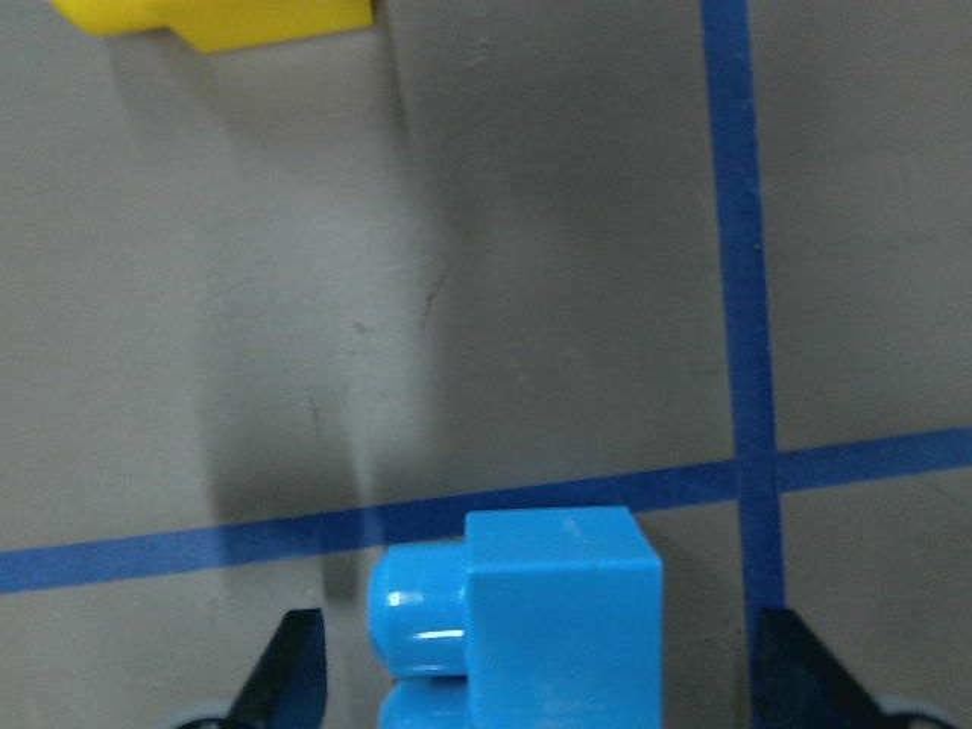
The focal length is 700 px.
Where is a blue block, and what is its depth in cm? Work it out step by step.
Location: (538, 608)
Edge pixels: (369, 618), (659, 618)
Size in the image = 659 - 369 = 290 px
Actual size ≈ 5.8 cm
Depth = focal length · actual size / size in the image = 700 · 5.8 / 290 = 14.0 cm
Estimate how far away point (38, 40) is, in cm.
14.8
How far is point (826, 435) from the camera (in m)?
0.165
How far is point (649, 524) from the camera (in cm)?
16.7
